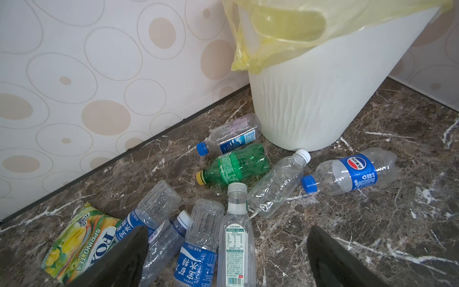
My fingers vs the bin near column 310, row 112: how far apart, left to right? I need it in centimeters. 13.8 to the right
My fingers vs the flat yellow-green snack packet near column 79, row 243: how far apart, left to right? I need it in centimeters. 31.0 to the left
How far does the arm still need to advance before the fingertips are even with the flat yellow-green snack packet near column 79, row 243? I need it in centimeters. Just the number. 15.6
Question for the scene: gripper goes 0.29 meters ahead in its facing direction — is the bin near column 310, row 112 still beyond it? no
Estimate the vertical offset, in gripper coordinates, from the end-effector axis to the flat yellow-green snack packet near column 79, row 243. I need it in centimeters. 24.0 down
